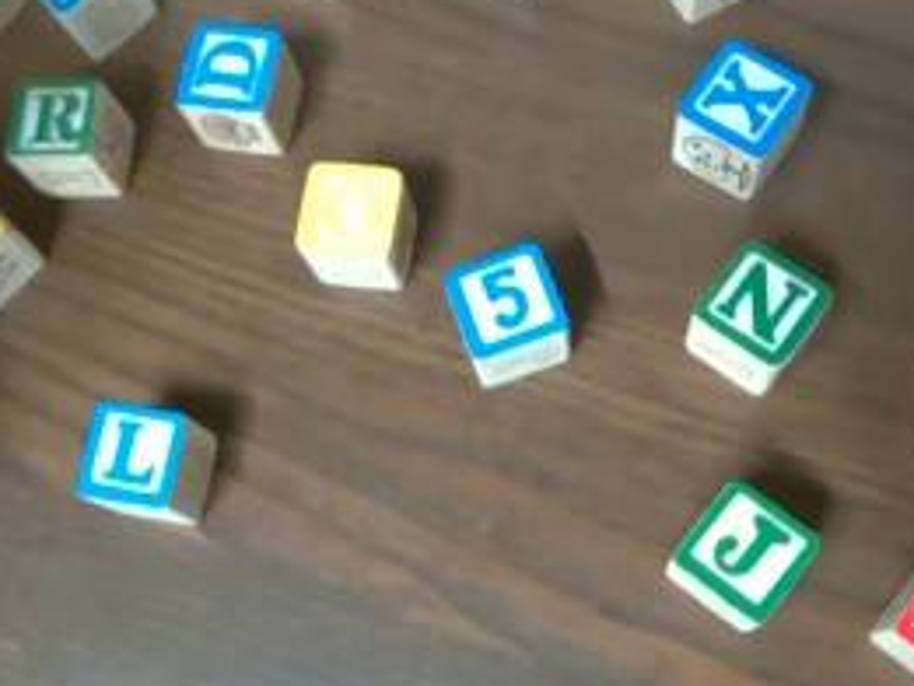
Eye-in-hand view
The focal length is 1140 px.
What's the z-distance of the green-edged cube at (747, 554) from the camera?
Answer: Roughly 31.4 centimeters from the viewpoint.
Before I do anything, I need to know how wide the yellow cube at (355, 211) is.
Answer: roughly 3.7 centimeters
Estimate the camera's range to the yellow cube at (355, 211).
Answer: About 35.3 centimeters from the camera.
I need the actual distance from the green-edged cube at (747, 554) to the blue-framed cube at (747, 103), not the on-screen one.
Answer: Somewhere around 13.6 centimeters.
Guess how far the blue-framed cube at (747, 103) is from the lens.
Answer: The blue-framed cube at (747, 103) sits about 34.1 centimeters away.
